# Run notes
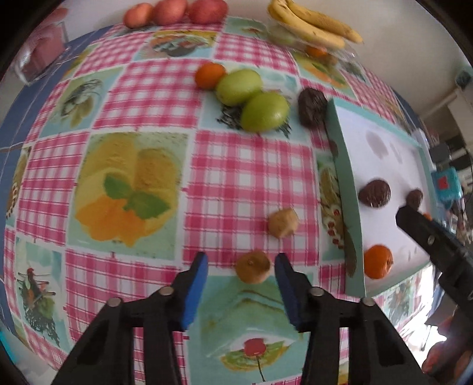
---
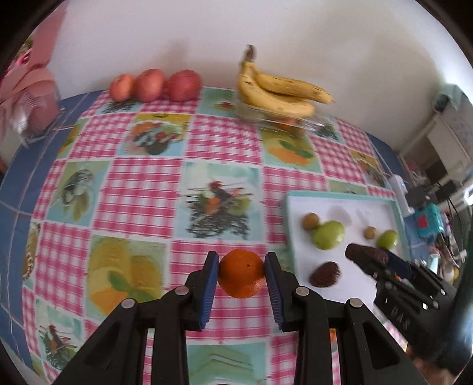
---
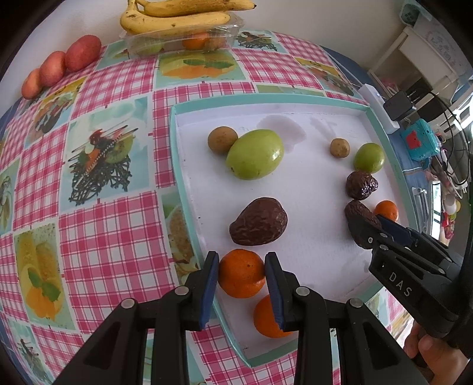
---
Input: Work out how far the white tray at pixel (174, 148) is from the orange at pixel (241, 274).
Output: Looks like 0.103 metres.
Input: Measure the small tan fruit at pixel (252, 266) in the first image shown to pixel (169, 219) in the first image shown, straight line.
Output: Around 0.074 metres.
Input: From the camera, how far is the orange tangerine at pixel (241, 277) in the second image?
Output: I'd estimate 0.111 metres.
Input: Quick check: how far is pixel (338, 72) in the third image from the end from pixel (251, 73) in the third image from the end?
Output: Just about 0.244 metres.
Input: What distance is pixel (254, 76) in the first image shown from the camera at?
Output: Pixel (254, 76) in the first image shown sits about 0.146 metres away.
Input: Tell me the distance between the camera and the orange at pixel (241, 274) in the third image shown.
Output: Estimated at 0.112 metres.
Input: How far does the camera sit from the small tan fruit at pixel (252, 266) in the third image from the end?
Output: Approximately 0.122 metres.
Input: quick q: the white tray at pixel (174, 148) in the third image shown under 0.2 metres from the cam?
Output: yes
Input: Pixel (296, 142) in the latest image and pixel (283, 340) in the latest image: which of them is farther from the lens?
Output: Pixel (296, 142) in the latest image lies farther out.
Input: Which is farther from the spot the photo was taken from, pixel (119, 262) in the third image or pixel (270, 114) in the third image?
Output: I'd go with pixel (270, 114) in the third image.
